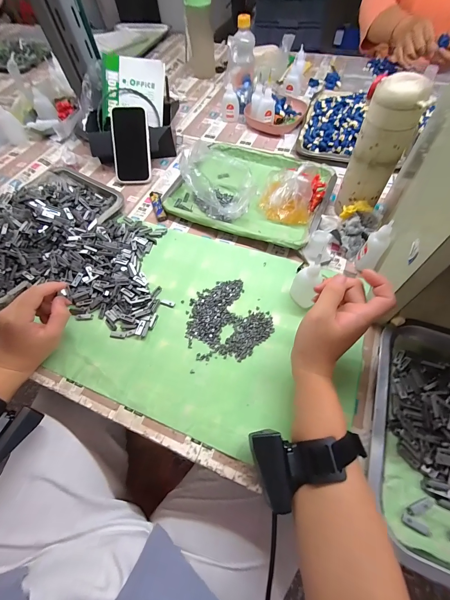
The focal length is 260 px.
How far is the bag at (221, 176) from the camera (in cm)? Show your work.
Edge pixels: (179, 163), (251, 198)
Actual size ≈ 14.9 cm
Apparent size = sqrt((251 - 179)^2 + (198 - 163)^2) = 80 px
Depth = focal length * actual size / apparent size = 260 * 14.9 / 80 = 48.4 cm
